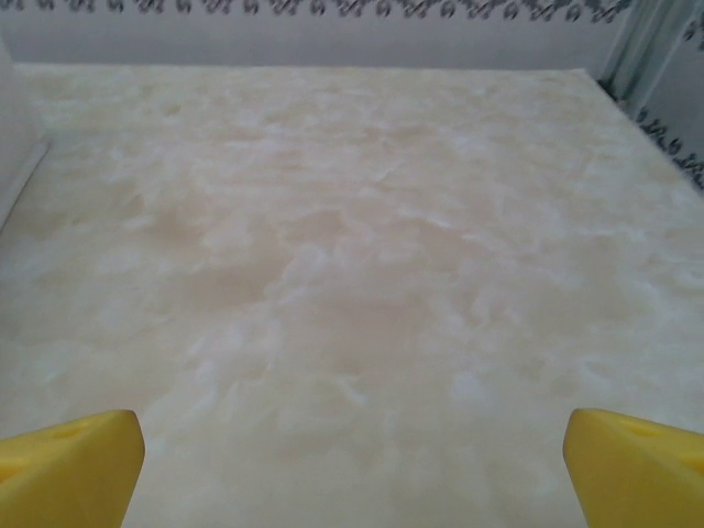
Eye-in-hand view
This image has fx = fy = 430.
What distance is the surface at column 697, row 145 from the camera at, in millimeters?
362 millimeters.

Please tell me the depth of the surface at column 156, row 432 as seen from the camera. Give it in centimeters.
17.0 centimeters.

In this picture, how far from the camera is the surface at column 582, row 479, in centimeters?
8.8 centimeters.

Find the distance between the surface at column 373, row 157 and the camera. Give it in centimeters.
30.5 centimeters.

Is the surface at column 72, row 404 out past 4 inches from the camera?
Yes.

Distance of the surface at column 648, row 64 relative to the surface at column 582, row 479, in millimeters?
466 millimeters.

